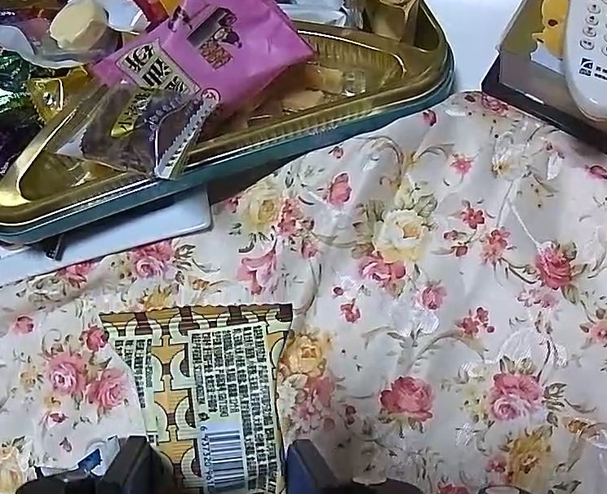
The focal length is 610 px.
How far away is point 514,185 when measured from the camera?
1.036 ft

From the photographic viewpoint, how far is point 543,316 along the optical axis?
296 millimetres

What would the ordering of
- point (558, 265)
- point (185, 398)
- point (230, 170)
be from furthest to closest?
point (230, 170), point (558, 265), point (185, 398)

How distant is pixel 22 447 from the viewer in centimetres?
32.7

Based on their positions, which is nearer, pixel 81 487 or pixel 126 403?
pixel 81 487

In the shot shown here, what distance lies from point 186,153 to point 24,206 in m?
0.10

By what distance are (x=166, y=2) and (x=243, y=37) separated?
57mm

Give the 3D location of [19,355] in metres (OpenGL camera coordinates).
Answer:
(-0.179, -0.067, -0.351)

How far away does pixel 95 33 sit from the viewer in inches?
12.93

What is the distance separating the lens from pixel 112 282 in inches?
13.82

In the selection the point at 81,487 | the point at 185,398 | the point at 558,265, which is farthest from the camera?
the point at 558,265

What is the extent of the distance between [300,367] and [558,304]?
0.459 ft

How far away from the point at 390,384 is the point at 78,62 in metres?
0.25

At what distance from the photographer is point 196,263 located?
0.34 metres

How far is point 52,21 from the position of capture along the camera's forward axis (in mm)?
351

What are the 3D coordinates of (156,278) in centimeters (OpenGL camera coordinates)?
(-8.5, -1.8, -34.7)

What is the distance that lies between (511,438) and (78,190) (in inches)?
10.34

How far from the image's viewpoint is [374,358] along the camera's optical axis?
0.988 ft

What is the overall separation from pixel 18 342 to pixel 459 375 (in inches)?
10.51

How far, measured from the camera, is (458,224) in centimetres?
31.5

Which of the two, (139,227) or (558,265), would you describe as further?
(139,227)

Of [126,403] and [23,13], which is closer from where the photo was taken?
[126,403]

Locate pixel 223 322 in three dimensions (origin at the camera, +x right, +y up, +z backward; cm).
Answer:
(-1.8, -1.7, -13.9)
